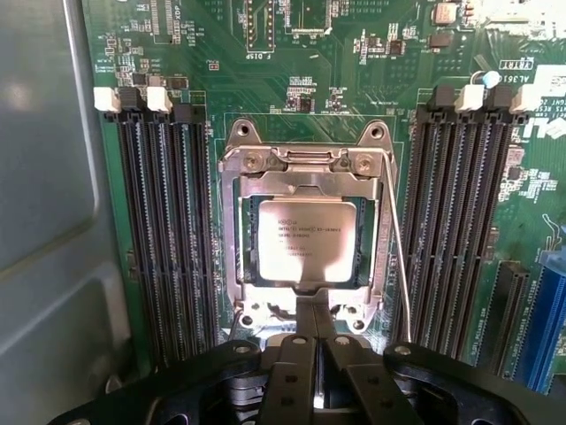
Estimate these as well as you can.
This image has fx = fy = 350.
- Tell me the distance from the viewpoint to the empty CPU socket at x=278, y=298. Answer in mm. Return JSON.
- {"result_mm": null}
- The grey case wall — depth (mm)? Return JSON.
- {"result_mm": 122}
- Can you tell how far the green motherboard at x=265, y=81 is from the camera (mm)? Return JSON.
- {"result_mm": 140}
